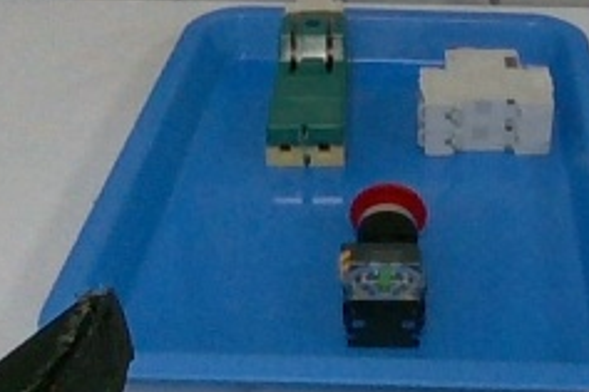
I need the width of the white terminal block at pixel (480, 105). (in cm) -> 7.6 centimeters
